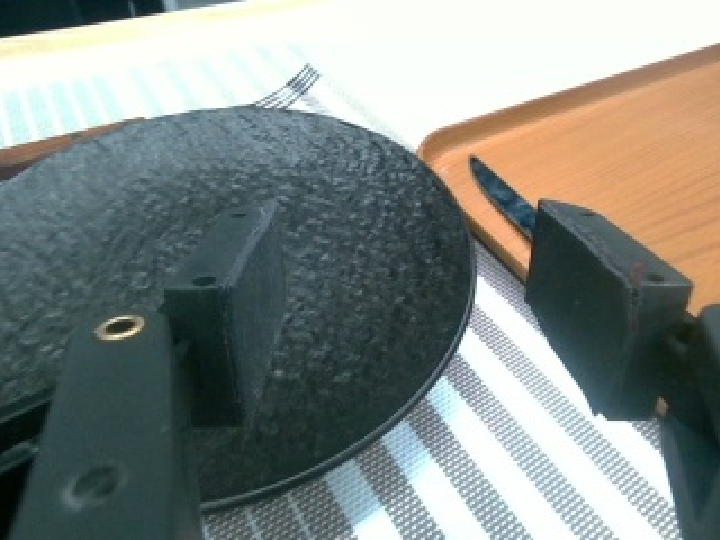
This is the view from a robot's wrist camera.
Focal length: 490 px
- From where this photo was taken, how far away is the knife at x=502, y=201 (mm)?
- Roughly 273 mm.
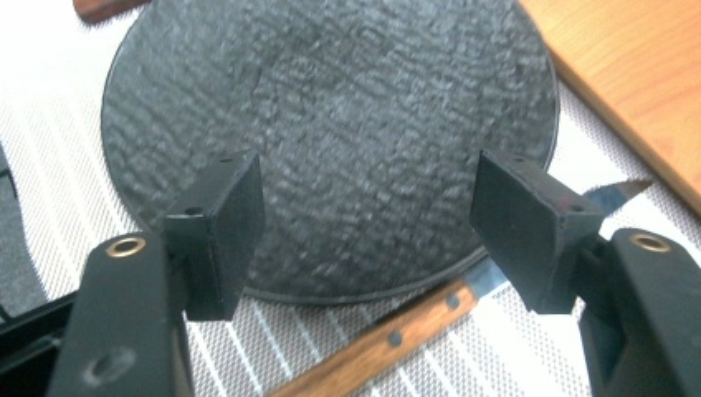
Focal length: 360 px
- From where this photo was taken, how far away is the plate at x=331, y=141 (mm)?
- Roughly 206 mm.
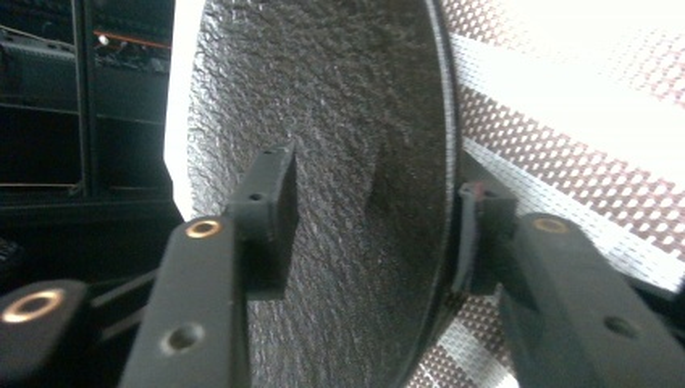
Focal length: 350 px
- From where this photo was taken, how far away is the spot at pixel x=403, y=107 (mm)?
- Roughly 104 mm.
